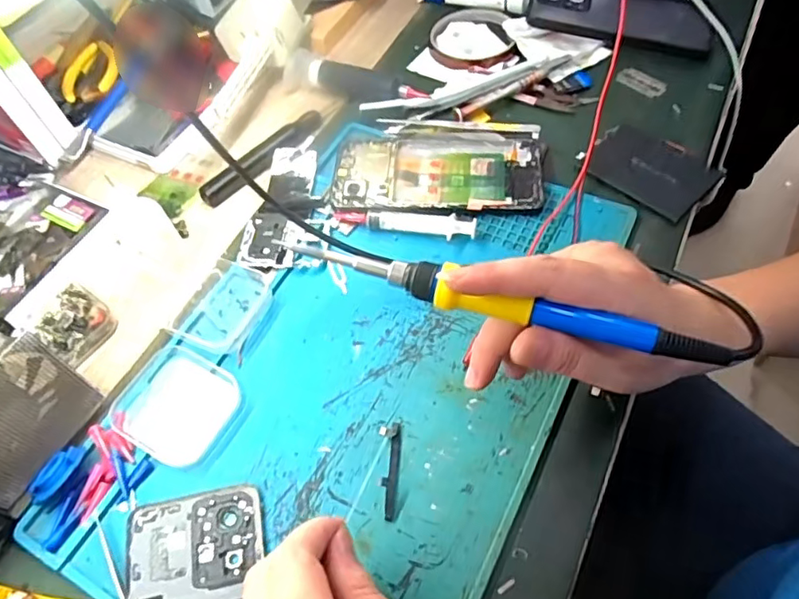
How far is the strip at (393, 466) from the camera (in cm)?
32.2
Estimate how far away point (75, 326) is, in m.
0.39
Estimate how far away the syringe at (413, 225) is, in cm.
42.0
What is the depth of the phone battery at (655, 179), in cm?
43.4
